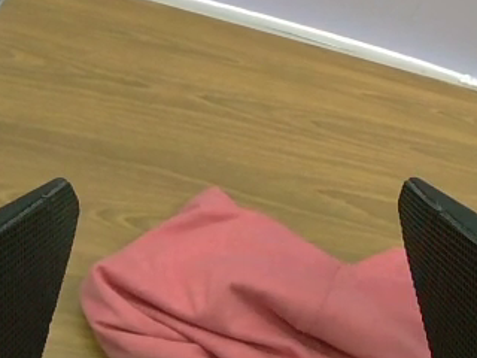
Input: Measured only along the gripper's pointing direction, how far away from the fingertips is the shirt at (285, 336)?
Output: 57 mm
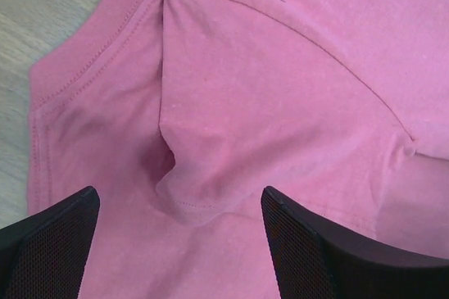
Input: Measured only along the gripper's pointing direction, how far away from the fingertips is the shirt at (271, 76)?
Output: 109 mm
